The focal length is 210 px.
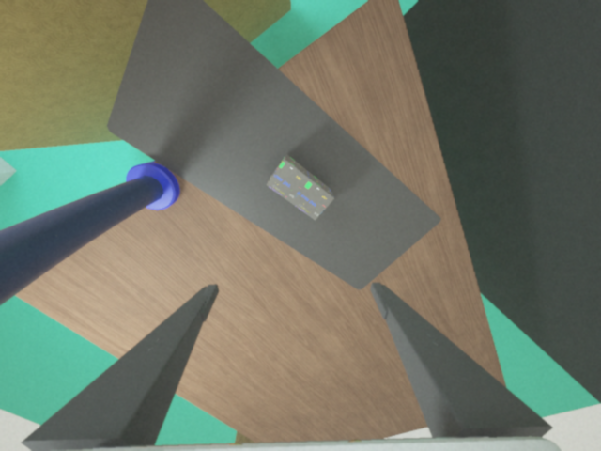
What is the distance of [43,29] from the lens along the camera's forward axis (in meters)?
0.42

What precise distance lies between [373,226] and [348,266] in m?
0.12

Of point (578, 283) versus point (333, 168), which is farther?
point (578, 283)

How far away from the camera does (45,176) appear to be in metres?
1.25

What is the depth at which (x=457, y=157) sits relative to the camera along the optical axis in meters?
0.78

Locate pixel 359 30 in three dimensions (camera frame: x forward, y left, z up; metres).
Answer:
(0.312, -0.089, 0.296)

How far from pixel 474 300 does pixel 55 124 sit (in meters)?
1.41

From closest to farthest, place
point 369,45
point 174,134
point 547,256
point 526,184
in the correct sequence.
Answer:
point 369,45 → point 174,134 → point 526,184 → point 547,256

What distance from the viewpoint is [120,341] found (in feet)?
2.02

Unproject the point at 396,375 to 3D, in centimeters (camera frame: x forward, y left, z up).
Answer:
(71.4, -33.4, -51.9)

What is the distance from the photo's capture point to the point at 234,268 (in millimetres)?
504

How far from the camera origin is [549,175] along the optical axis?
492mm

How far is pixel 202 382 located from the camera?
718mm

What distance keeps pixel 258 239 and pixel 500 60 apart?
0.68 m

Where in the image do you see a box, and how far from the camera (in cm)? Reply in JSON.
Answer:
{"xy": [300, 188], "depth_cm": 35.5}

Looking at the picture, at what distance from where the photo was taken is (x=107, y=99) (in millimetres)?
733

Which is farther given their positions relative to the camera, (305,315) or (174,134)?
(305,315)

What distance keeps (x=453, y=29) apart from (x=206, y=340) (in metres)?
1.09
